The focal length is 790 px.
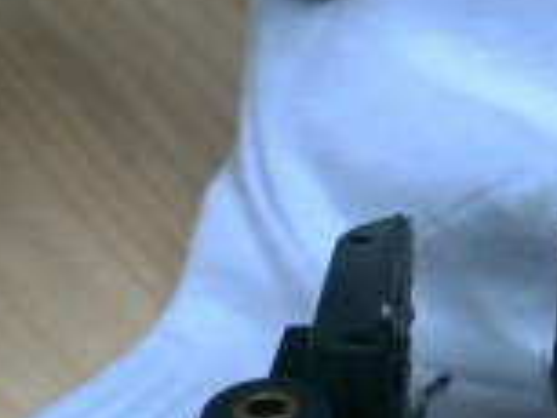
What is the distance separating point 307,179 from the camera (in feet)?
0.427

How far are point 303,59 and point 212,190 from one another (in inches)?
1.28

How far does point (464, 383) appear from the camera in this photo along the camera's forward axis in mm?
108

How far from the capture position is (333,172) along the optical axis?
0.126 meters

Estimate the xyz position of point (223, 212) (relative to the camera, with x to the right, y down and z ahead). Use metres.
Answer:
(-0.009, 0.001, 0.150)

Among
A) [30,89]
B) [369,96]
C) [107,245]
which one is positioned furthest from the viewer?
[30,89]

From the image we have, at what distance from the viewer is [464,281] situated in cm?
11.6

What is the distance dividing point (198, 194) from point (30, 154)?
0.037 m

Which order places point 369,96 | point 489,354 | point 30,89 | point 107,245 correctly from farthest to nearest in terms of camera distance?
point 30,89, point 107,245, point 369,96, point 489,354

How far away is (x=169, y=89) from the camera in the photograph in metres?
0.174

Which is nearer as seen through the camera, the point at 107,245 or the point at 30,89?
the point at 107,245

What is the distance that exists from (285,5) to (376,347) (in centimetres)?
8.0

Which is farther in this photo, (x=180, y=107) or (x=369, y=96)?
(x=180, y=107)

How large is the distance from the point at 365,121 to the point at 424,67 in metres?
0.013

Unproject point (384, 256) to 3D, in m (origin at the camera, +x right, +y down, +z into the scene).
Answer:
(0.012, 0.005, 0.090)

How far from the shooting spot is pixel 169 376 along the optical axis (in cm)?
13.6

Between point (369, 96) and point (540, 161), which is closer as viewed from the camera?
point (540, 161)

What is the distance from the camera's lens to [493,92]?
0.125 meters

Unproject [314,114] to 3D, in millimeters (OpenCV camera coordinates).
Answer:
(7, -16, 138)

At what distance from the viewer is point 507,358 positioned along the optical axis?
10.8 cm

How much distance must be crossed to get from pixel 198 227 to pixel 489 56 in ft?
0.203

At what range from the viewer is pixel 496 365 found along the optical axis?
0.352 feet

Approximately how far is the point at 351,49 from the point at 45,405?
78 mm
